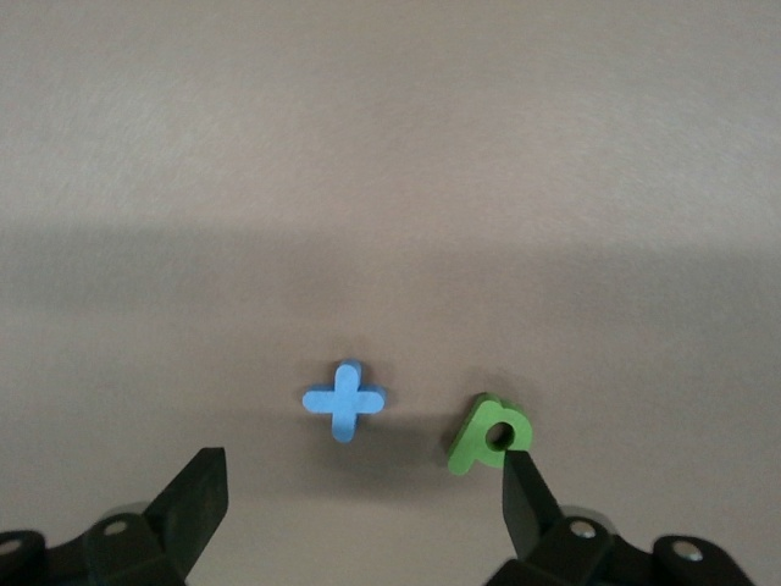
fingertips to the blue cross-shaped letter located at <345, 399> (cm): 3
